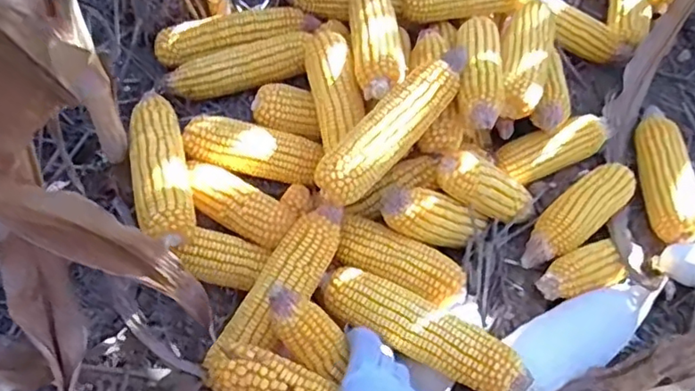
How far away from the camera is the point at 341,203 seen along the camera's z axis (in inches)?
22.37

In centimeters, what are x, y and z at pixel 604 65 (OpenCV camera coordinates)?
(35.2, -17.7, 79.3)

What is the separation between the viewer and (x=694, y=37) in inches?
33.31

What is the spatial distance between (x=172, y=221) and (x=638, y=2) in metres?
0.699

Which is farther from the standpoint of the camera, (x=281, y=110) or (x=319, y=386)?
(x=281, y=110)

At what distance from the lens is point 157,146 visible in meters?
0.583

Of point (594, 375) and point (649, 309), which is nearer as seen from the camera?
point (594, 375)

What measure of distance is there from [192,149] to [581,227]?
1.446ft

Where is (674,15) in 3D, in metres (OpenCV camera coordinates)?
(0.403, -0.222, 0.716)

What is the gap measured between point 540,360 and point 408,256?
160 mm

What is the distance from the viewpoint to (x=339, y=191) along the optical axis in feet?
1.845

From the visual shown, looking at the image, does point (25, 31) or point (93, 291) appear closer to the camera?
point (25, 31)

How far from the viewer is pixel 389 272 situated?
0.589 metres

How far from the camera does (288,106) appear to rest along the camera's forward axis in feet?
2.166

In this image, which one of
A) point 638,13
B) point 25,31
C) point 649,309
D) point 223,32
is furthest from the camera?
point 638,13

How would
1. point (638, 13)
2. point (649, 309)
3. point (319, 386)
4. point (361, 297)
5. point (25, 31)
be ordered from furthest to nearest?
1. point (638, 13)
2. point (649, 309)
3. point (361, 297)
4. point (319, 386)
5. point (25, 31)

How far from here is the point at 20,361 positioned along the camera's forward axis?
1.461ft

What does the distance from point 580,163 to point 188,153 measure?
467mm

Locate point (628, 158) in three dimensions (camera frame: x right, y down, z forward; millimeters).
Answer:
(363, -48, 748)

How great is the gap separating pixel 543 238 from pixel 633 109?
0.801ft

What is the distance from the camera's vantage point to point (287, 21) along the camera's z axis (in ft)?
2.398

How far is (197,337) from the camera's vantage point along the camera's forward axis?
60.4cm

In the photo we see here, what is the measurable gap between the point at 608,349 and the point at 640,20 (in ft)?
1.558
